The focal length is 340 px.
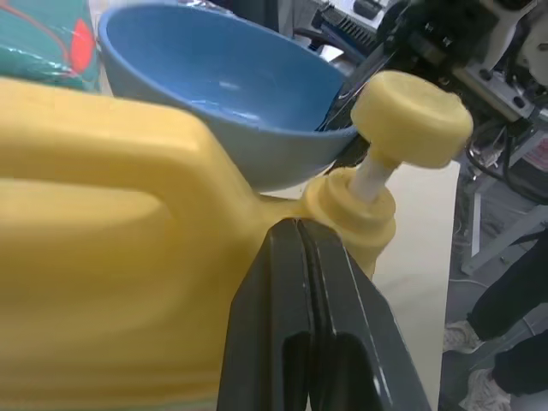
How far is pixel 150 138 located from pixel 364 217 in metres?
0.062

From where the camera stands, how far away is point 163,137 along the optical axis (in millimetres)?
70

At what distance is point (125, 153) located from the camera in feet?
0.219

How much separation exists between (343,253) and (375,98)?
0.040 m

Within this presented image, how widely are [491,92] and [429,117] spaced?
0.382 ft

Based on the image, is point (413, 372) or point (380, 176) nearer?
point (413, 372)

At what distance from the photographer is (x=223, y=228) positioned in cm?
8.8

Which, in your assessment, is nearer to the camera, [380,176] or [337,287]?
[337,287]

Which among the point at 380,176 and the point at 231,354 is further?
the point at 380,176

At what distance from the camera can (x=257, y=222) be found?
0.304 feet

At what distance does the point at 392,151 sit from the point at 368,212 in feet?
0.068

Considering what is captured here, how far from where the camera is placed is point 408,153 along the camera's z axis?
3.43 inches

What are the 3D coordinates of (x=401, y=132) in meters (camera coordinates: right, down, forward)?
(0.031, -0.018, 0.083)

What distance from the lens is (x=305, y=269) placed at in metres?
0.068

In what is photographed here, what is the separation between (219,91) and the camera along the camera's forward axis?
0.763 ft

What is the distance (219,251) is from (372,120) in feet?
0.170

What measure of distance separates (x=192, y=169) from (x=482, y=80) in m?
0.164

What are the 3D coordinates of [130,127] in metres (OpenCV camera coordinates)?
(-0.029, -0.016, 0.068)

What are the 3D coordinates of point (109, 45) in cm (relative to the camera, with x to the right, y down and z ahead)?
(-7.4, -7.3, 15.1)

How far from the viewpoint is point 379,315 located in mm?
61

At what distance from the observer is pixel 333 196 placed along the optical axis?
99 millimetres
